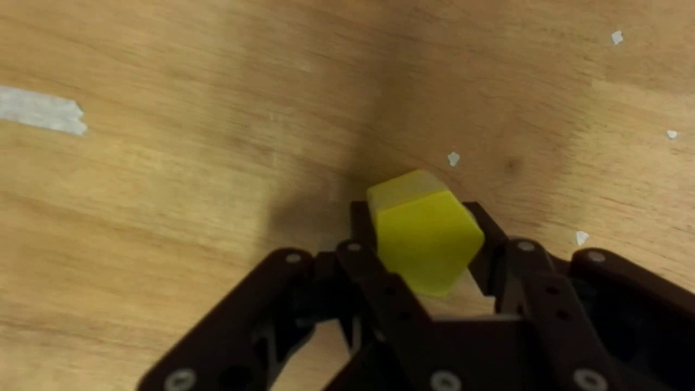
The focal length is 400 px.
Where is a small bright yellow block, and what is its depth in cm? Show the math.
Pixel: (429, 238)
Edges: (370, 187), (466, 269)
Size in pixels = sqrt((466 - 370)^2 + (269 - 187)^2) = 126 px
True size: about 4.8 cm
Distance from the camera = focal length * true size / size in pixels = 400 * 4.8 / 126 = 15.2 cm
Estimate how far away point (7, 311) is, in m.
0.17
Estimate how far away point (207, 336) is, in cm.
8.6
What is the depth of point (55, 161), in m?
0.16
